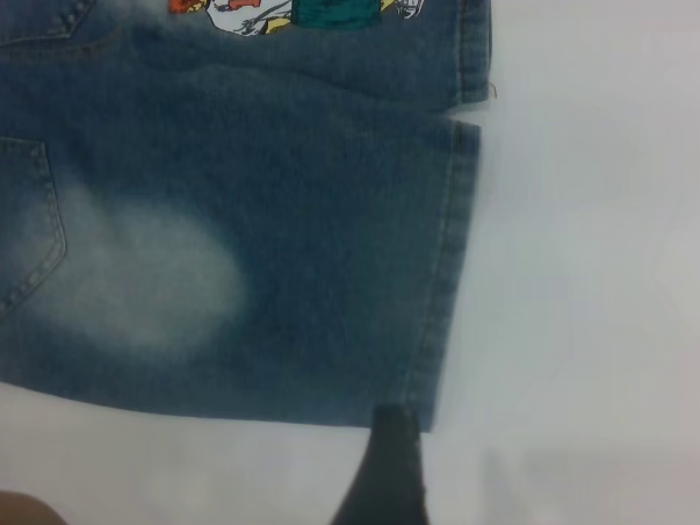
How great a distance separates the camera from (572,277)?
39.2 cm

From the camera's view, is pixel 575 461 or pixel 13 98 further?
pixel 13 98

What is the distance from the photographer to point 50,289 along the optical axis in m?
0.426

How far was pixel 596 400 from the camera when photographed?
376mm

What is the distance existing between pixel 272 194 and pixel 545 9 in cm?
19.8

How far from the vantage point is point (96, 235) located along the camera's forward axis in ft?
1.410

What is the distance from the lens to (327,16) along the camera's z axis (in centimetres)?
45.0

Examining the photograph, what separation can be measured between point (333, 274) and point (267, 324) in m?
0.048

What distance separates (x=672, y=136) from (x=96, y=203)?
0.340 m

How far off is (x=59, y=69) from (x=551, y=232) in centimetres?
32.5

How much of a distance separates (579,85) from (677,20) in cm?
6.9

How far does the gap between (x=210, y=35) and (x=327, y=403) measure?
0.246 metres

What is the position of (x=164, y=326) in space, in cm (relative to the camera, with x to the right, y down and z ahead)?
(-10.9, 3.8, 41.2)

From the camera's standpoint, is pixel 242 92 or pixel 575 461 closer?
pixel 575 461

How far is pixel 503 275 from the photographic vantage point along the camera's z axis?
0.396 meters

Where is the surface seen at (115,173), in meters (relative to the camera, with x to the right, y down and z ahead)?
(-0.145, -0.055, 0.437)

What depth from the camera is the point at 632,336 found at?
38.1 cm

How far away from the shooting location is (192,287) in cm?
41.5

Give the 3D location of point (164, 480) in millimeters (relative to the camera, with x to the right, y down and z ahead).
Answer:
(-103, 121, 394)

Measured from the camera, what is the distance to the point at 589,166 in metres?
0.405
